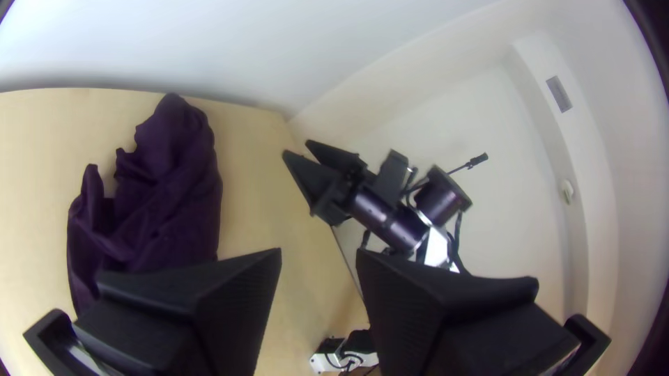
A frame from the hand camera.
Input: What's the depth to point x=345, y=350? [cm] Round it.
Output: The depth is 41 centimeters.
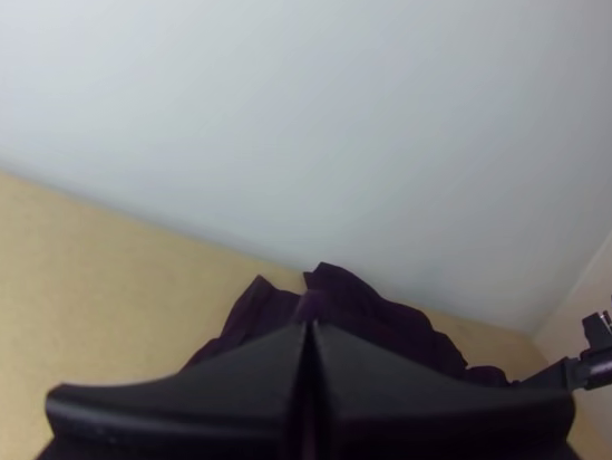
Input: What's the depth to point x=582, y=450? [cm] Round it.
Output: The depth is 48 centimeters.
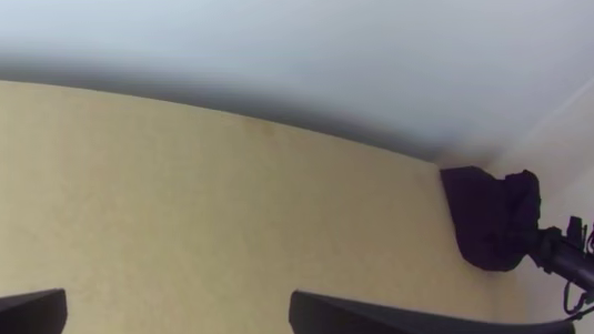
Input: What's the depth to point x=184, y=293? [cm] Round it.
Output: The depth is 27 centimeters.
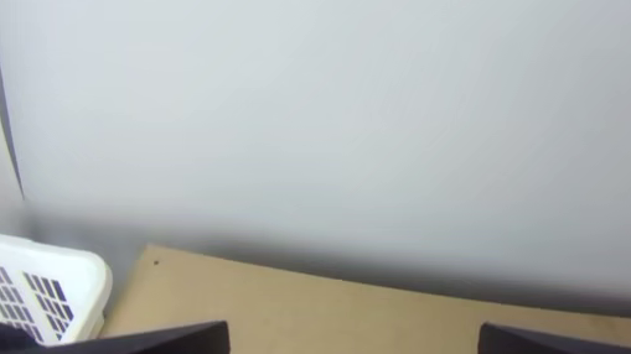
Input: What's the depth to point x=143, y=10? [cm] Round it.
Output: The depth is 47 centimeters.
